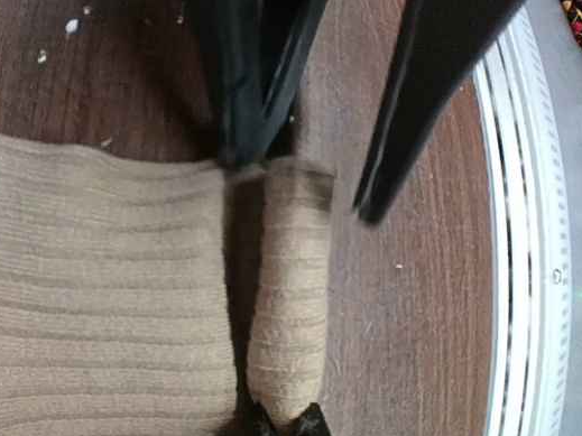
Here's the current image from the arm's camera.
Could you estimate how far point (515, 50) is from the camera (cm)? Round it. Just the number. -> 22
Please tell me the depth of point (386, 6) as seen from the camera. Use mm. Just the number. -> 148
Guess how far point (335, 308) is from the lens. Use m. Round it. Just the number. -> 0.11
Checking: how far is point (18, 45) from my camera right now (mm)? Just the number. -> 70
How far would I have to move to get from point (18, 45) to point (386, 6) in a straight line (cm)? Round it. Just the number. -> 14
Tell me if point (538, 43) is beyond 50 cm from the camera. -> nope
